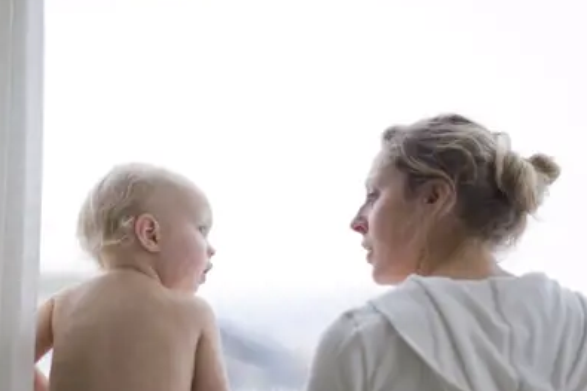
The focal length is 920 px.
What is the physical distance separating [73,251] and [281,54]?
60 cm

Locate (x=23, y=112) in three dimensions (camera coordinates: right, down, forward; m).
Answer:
(-0.47, -0.15, 1.60)

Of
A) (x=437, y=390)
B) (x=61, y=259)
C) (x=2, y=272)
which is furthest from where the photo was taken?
(x=61, y=259)

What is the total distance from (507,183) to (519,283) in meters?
0.16

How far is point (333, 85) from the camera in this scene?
6.38ft

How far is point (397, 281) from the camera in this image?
4.95 feet

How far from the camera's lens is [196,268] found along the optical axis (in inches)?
65.1

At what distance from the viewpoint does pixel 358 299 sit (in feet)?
6.27

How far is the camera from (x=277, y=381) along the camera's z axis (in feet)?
6.11

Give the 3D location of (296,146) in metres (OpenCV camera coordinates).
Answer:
(0.01, -0.10, 1.93)

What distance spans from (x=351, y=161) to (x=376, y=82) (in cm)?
18

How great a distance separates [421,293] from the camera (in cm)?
131

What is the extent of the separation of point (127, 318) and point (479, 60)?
0.94 m

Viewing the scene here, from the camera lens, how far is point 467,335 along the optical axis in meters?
1.27

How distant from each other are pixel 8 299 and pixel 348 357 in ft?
2.14

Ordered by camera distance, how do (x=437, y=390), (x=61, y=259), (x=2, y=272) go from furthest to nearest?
(x=61, y=259) → (x=2, y=272) → (x=437, y=390)

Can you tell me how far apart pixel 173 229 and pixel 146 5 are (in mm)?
573

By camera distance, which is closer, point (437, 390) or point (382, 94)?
point (437, 390)

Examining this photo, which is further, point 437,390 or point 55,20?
point 55,20

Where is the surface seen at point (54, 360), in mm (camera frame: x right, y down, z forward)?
(-411, 283, 1549)

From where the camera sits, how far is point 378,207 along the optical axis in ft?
4.86

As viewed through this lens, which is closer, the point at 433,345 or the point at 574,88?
the point at 433,345

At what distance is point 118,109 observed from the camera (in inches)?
75.6
